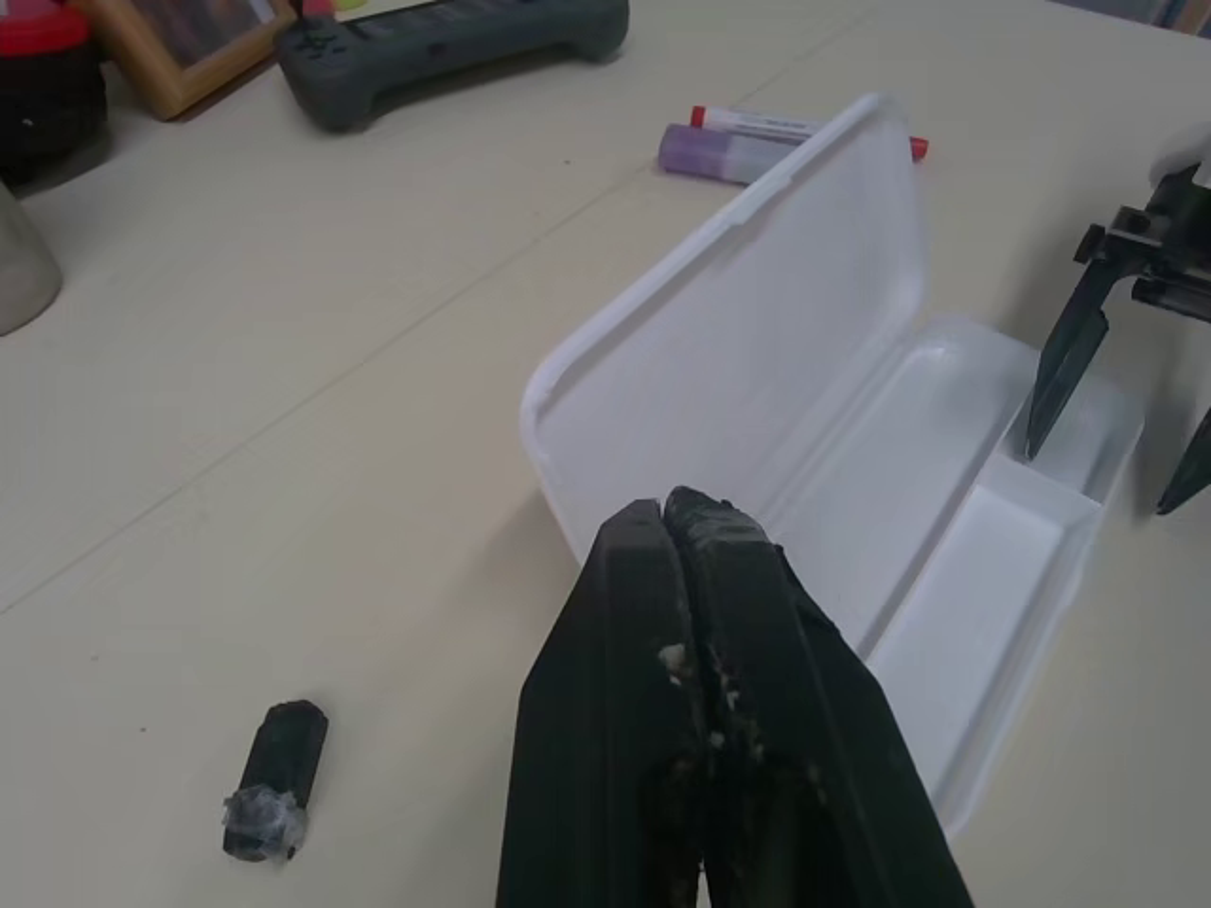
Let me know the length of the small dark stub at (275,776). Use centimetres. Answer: I'd guess 3.9cm.
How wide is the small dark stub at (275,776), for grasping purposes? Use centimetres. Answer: It measures about 1.8cm.
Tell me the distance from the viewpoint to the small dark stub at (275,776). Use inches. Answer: It's roughly 7.6in from the lens.
